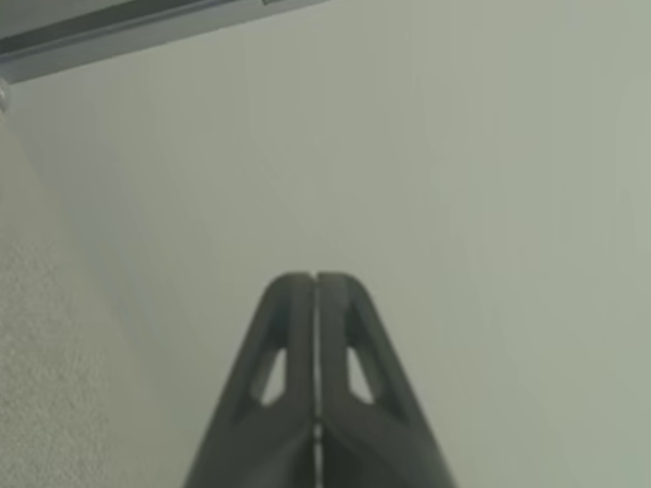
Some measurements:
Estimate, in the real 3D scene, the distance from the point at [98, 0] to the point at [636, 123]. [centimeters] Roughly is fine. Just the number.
46
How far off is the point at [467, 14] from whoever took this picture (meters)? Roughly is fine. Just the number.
0.66
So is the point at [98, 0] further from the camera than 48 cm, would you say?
yep
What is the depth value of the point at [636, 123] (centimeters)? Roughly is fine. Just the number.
71
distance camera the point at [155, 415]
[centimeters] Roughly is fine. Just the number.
50
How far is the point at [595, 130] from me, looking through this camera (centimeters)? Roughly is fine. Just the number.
71
